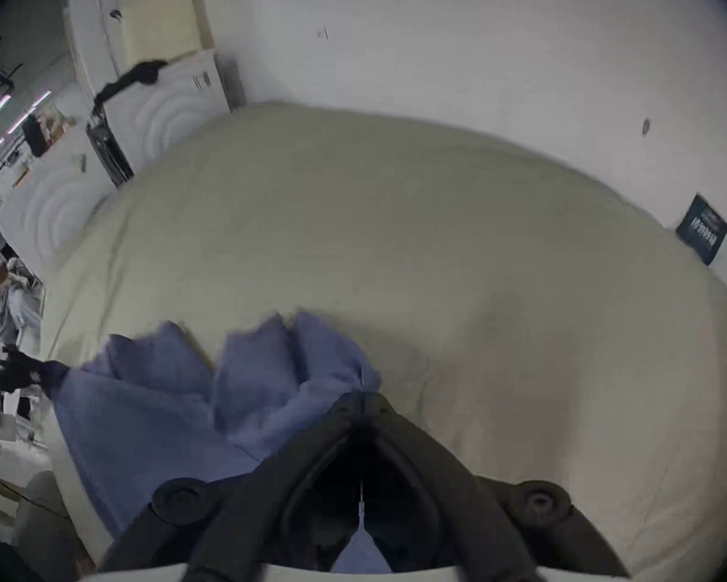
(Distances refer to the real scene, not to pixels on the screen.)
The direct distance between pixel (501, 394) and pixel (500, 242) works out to 0.196 meters.
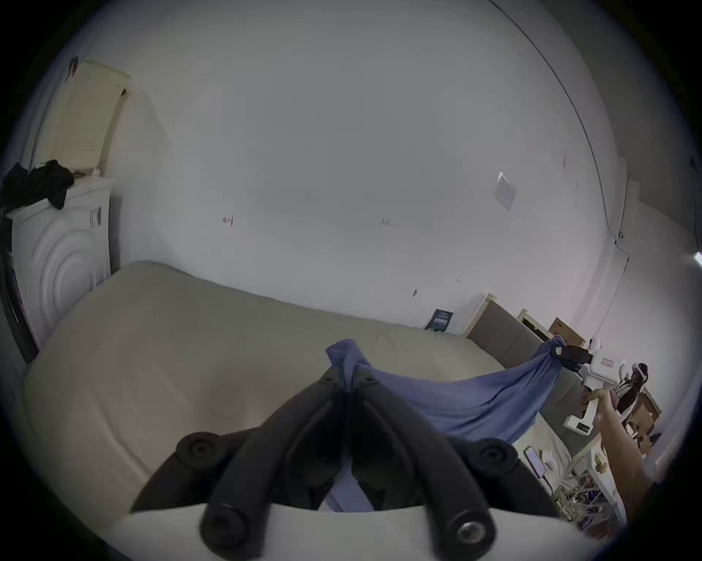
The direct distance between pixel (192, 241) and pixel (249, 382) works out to 0.652 meters.
